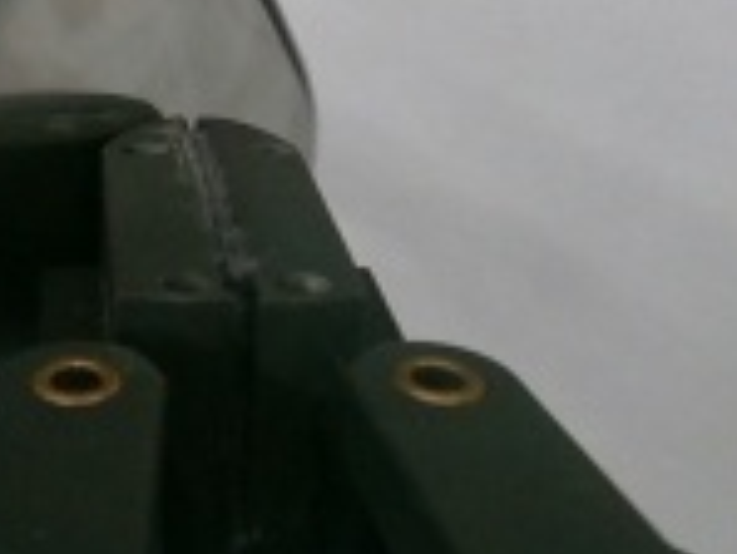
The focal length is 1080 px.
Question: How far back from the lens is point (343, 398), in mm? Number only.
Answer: 77

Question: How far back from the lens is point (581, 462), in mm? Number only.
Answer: 71

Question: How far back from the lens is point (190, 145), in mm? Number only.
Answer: 120

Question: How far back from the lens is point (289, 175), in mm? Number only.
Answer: 112

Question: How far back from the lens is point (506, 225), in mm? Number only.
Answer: 234

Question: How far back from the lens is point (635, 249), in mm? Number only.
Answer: 231

